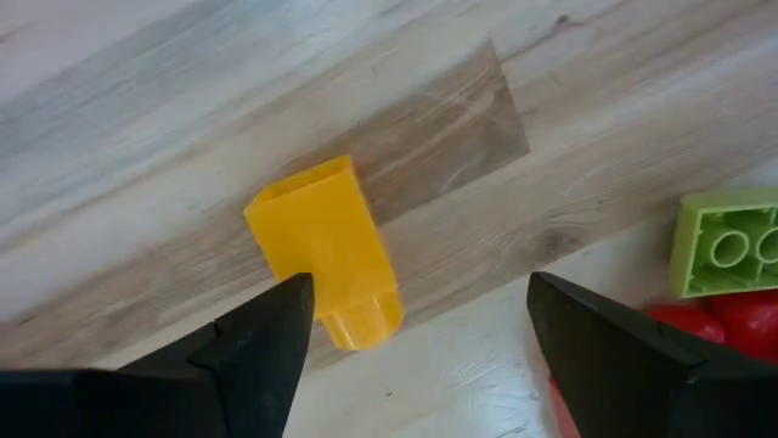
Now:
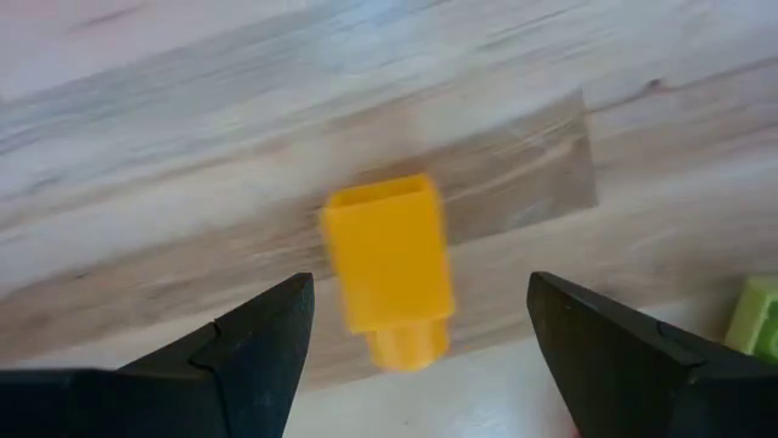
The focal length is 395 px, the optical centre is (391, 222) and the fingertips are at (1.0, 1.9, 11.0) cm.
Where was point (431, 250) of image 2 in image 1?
[363, 228]
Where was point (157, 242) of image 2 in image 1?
[96, 271]
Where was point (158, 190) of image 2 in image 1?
[84, 219]
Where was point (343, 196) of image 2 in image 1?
[270, 191]
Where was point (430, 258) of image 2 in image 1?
[365, 236]
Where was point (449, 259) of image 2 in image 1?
[384, 234]
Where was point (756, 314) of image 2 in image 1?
[692, 230]
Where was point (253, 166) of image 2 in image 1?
[176, 177]
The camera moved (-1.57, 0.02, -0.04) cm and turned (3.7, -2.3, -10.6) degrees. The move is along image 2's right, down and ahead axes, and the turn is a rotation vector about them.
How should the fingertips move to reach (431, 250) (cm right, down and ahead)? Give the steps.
In image 1: (363, 228)
Lens distortion: small
Without the rotation = (363, 228) rotated by (-3.7, 2.3, 10.6) degrees = (376, 250)
Disparity in x = 376 - 431 = -55 px
Pixels from centre = 376 - 391 = -15 px
Depth = (focal length * move right - pixels from centre * move ahead) / disparity = (395 * (-1.57) - (-15) * (-0.04)) / (-55) = (-620.15 - 0.6) / (-55) = -620.75 / (-55) = 11.3 cm
Right of the camera = (x - centre x) * depth / focal length = (431 - 391) * 11.3 / 395 = 1.1 cm
Down from the camera = (y - centre y) * depth / focal length = (250 - 222) * 11.3 / 395 = 0.8 cm
From the fingertips = (right, down, depth) - fingertips = (1.1, 0.8, 11.3) - (1.0, 1.9, 11.0) = (0.1, -1.1, 0.3) cm
Would closing now pinch that exact spot? maybe
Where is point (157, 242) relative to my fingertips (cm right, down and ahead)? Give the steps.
In image 1: (96, 271)
Lens distortion: small
Without the rotation = (96, 271) rotated by (-3.7, 2.3, 10.6) degrees = (112, 243)
Disparity in x = 112 - 157 = -45 px
Pixels from centre = 112 - 391 = -279 px
Depth = (focal length * move right - pixels from centre * move ahead) / disparity = (395 * (-1.57) - (-279) * (-0.04)) / (-45) = (-620.15 - 11.16) / (-45) = -631.31 / (-45) = 14.0 cm
Right of the camera = (x - centre x) * depth / focal length = (157 - 391) * 14.0 / 395 = -8.3 cm
Down from the camera = (y - centre y) * depth / focal length = (242 - 222) * 14.0 / 395 = 0.7 cm
From the fingertips = (right, down, depth) - fingertips = (-8.3, 0.7, 14.0) - (1.0, 1.9, 11.0) = (-9.3, -1.2, 3.0) cm
Would closing now pinch that exact spot? no
